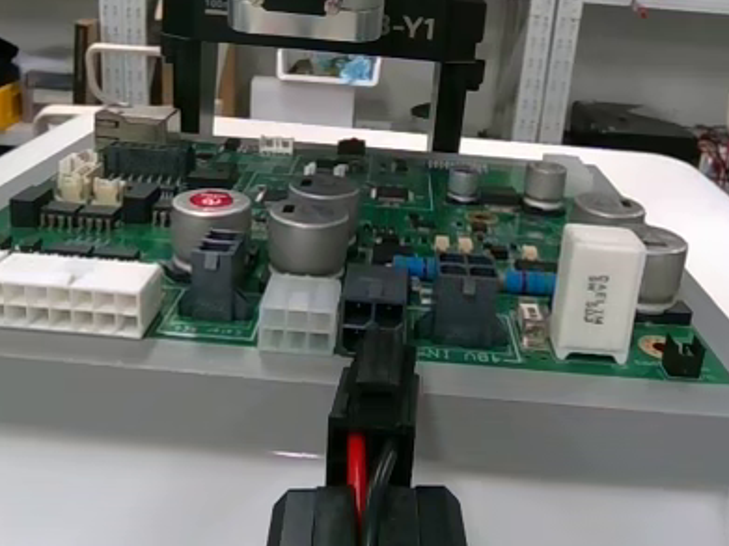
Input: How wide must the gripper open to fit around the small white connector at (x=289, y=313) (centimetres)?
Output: 1.5
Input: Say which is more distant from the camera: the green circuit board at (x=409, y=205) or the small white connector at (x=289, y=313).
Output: green circuit board
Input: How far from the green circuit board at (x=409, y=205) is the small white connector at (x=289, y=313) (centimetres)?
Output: 9.0
